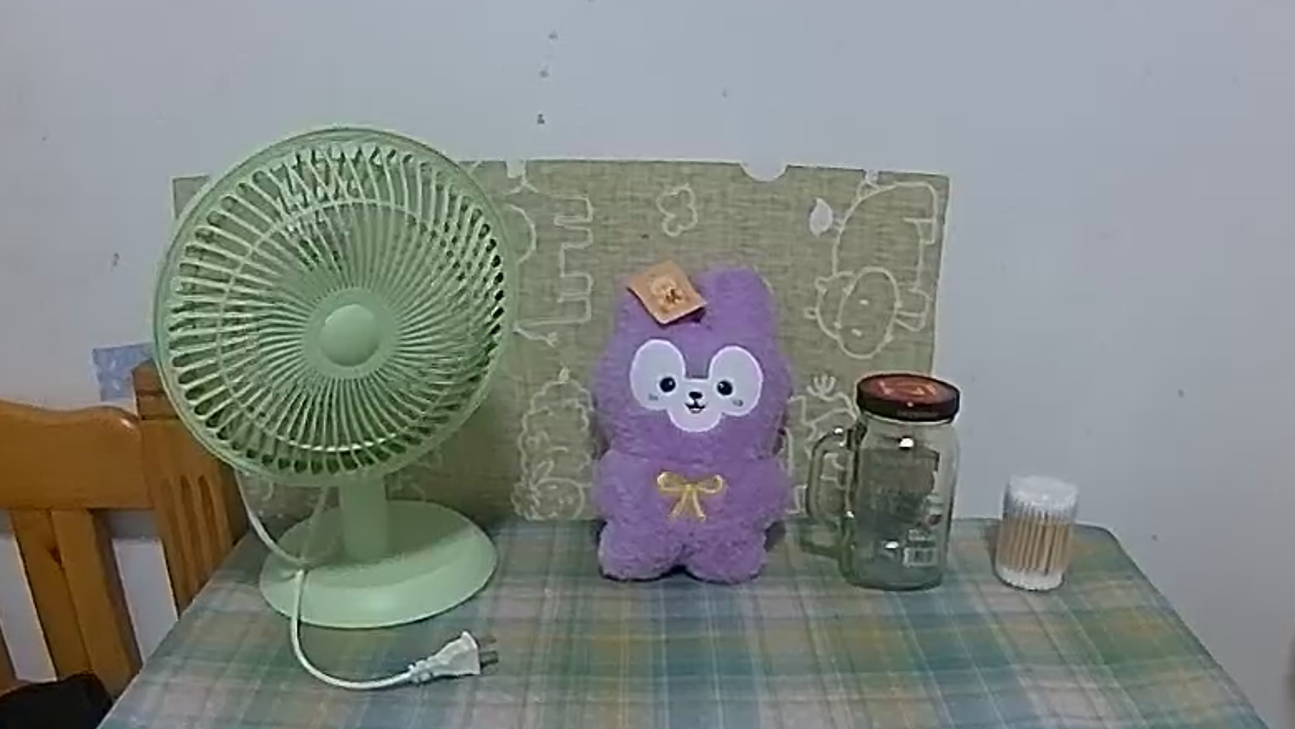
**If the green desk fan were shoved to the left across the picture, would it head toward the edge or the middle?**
the edge

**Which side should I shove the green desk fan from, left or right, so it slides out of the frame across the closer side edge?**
right

